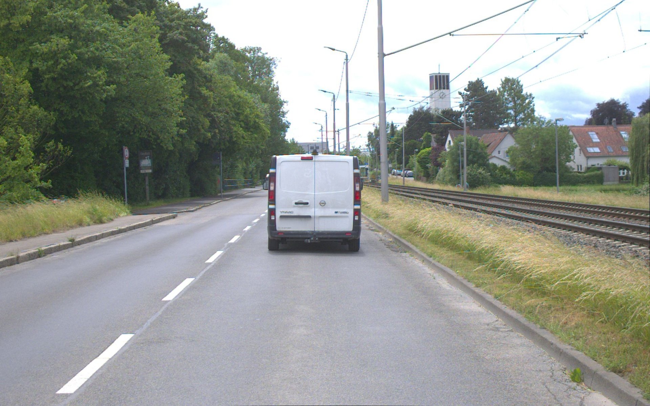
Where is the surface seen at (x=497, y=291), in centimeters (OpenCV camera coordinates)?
(209, 109, 1387)

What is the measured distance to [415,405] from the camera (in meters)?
7.82

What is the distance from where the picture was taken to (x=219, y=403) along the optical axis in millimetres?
7831

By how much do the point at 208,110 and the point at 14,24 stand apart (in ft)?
68.7

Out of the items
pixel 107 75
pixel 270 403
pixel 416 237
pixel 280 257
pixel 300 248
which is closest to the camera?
pixel 270 403

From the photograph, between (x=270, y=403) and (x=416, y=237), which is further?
(x=416, y=237)

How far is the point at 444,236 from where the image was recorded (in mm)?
22402

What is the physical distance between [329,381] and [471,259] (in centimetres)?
1045

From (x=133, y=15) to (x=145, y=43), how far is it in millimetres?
9017

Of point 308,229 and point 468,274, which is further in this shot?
point 308,229

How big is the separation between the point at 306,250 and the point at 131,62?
107ft

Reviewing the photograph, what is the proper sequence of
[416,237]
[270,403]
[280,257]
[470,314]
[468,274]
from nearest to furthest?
[270,403] < [470,314] < [468,274] < [280,257] < [416,237]

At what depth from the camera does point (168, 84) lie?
2123 inches

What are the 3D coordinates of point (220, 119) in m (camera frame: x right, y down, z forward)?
(-6.71, -5.14, 75.96)

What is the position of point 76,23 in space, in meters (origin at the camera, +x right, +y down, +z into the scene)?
(-10.85, -7.69, 51.09)

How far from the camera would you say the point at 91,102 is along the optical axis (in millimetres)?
51878

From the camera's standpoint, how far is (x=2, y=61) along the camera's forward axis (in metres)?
45.0

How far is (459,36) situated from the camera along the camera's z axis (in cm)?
3728

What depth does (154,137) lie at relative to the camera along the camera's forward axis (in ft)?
200

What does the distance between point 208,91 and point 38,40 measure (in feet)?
55.9

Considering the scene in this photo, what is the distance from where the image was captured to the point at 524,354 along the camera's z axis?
9934 mm

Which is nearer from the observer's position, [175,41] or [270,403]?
[270,403]

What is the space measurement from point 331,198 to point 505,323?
10138mm
